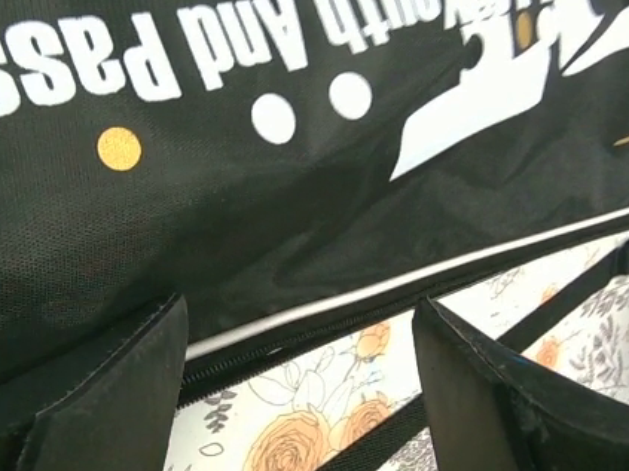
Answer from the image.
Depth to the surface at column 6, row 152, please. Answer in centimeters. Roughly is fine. 11
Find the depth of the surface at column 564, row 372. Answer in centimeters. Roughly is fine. 35
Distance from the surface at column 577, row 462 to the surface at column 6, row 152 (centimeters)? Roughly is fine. 10
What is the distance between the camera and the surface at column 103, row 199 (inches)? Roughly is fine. 5
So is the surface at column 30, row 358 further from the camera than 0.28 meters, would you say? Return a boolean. false
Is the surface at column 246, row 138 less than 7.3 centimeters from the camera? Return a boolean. false
